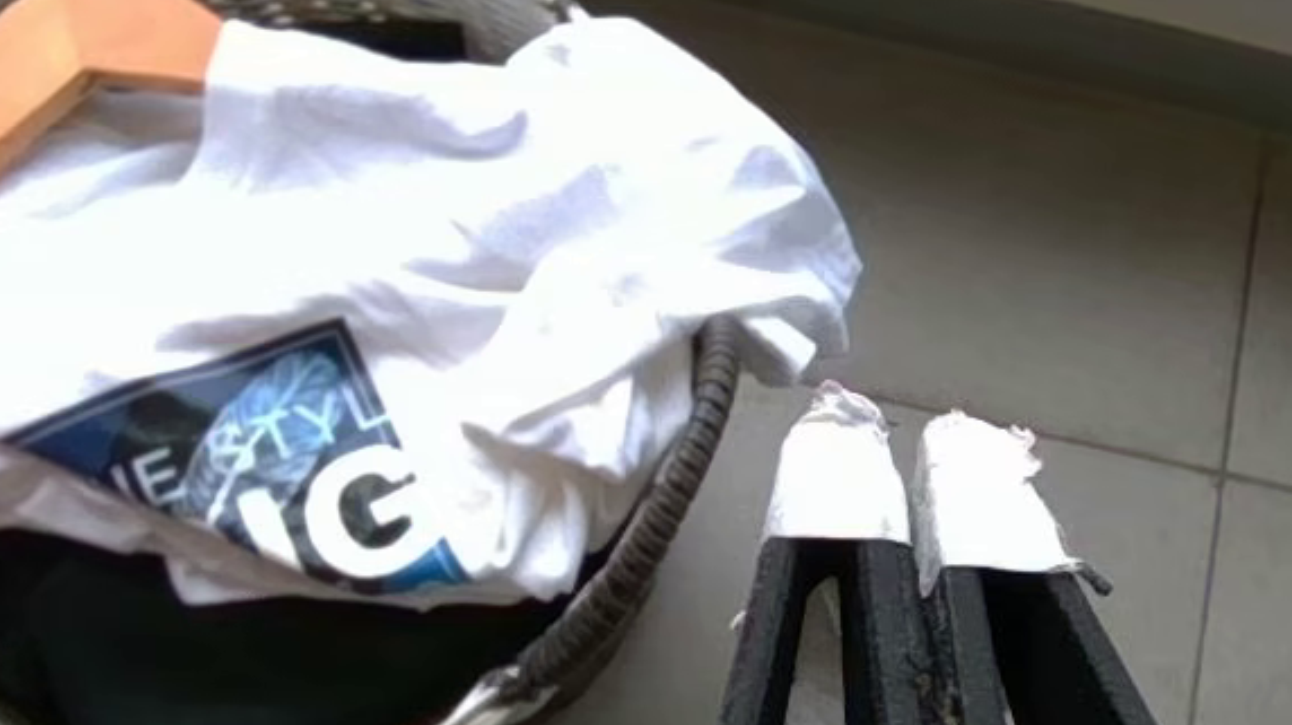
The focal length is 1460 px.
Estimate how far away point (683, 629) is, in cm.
82.3
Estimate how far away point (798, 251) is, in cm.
51.4
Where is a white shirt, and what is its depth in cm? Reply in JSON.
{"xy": [274, 351], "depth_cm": 48.8}
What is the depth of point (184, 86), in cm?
52.0
